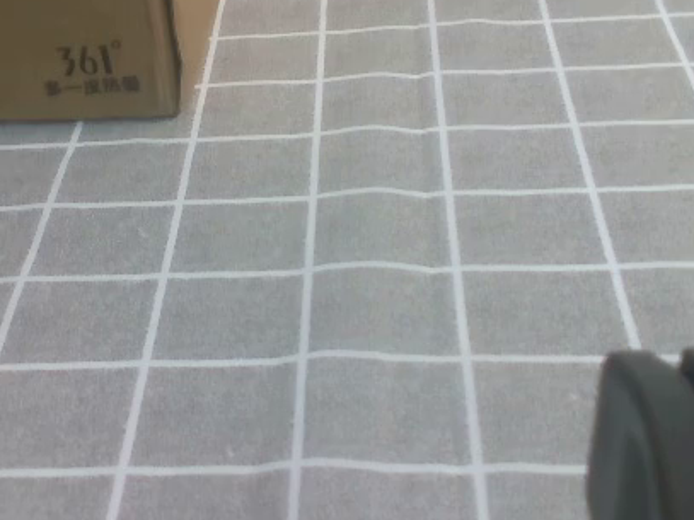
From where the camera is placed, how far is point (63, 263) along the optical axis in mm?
342

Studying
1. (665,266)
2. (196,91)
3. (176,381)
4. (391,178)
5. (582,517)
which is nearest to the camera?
(582,517)

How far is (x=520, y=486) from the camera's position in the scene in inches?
10.65

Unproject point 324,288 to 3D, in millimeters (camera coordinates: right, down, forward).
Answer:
(-7, 9, 327)

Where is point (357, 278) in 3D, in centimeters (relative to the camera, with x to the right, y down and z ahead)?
(0.3, 0.6, 33.1)

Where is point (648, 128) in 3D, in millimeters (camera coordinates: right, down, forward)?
(110, -48, 385)

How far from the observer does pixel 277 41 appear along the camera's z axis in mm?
446

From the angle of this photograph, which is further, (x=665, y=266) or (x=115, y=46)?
(x=115, y=46)

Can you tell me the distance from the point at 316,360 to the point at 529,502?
74 mm

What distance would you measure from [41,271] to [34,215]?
0.105 ft

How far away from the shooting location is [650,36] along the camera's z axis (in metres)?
0.43

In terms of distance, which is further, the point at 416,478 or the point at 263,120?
the point at 263,120

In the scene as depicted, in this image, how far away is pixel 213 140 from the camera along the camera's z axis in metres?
0.39

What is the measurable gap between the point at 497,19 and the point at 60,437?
26.7cm

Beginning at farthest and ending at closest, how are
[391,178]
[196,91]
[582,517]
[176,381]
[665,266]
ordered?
[196,91], [391,178], [665,266], [176,381], [582,517]

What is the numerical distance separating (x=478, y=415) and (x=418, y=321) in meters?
0.04

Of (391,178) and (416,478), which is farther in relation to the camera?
(391,178)

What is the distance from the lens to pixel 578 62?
42.1 centimetres

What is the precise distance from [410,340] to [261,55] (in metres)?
0.18

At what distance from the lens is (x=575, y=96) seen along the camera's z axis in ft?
1.32

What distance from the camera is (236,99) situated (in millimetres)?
413

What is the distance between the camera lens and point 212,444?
0.28 metres

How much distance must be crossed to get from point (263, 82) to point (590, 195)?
0.469ft
